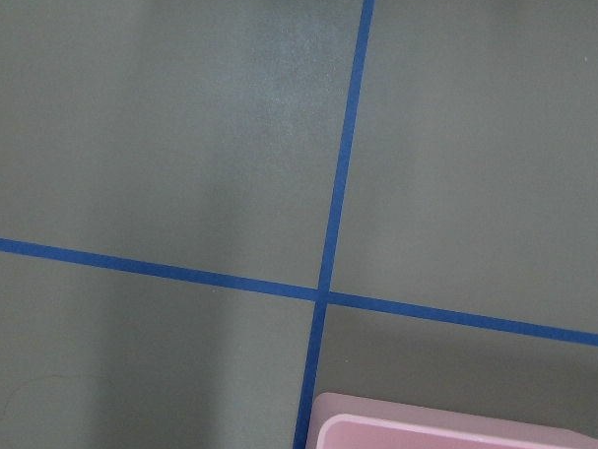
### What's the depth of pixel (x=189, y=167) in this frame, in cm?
Approximately 38.2 cm.

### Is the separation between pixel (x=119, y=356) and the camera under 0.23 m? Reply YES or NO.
NO.

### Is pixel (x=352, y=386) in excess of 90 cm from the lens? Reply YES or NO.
NO.

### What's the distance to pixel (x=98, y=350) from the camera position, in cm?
Roughly 35.9 cm from the viewpoint.

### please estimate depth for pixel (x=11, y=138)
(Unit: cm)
Looks like 37.4 cm.

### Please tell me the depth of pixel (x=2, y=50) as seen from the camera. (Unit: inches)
Somewhere near 15.1 in.

